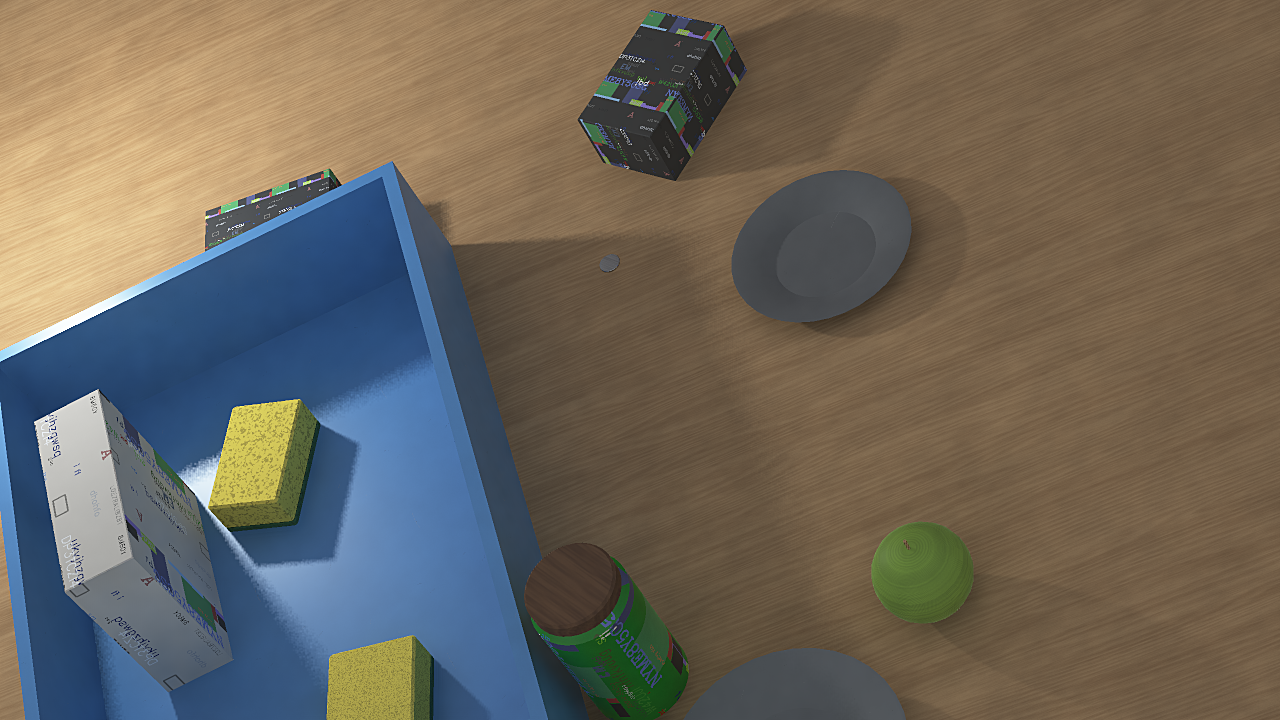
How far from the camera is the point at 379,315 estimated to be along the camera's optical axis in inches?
93.93

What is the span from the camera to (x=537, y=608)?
1.950 m

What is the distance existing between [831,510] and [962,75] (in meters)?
0.430

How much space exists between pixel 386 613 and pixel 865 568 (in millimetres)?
401

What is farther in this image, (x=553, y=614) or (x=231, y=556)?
(x=231, y=556)

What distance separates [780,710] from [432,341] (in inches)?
16.63

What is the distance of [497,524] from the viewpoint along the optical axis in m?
2.060

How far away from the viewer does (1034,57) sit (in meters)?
2.279

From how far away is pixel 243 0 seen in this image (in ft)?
8.906

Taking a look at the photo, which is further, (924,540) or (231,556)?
(231,556)

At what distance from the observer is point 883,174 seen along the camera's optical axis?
226.7 cm

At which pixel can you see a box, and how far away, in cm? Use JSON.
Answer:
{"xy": [131, 542], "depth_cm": 211.4}

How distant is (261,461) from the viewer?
228.2 centimetres

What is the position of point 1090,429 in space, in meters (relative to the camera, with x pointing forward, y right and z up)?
(2.043, 0.337, -0.052)

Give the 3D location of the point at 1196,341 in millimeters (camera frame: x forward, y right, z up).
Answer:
(2054, 418, 14)

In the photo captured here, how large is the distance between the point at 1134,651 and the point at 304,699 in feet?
2.183

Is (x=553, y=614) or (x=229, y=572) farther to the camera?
(x=229, y=572)

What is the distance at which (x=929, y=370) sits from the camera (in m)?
2.131
